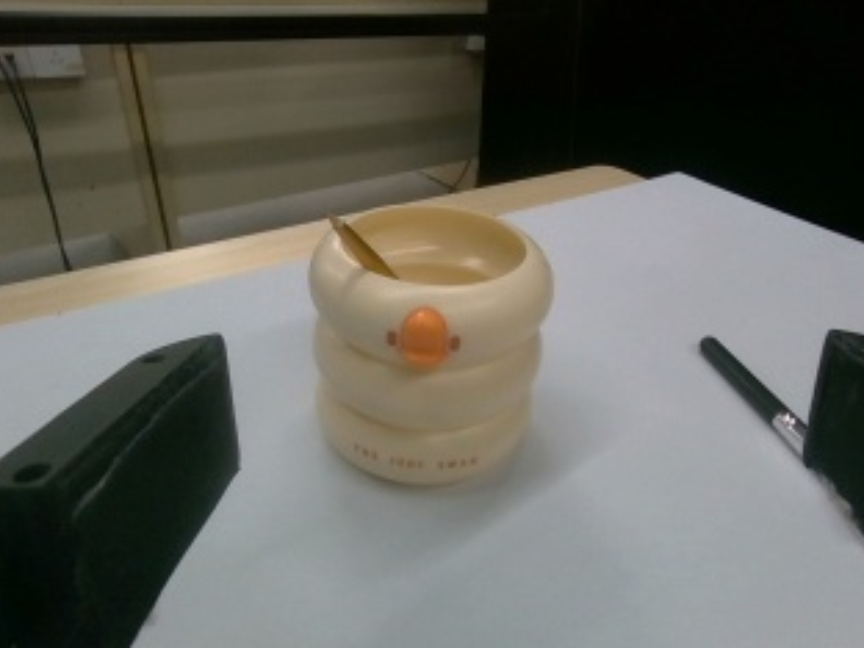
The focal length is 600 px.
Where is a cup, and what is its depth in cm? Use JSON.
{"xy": [425, 336], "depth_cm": 21.2}
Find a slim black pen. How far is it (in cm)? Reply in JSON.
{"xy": [754, 391], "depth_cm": 32.9}
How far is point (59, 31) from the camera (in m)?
0.84
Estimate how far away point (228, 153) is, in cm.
142.7
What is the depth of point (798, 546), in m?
0.25
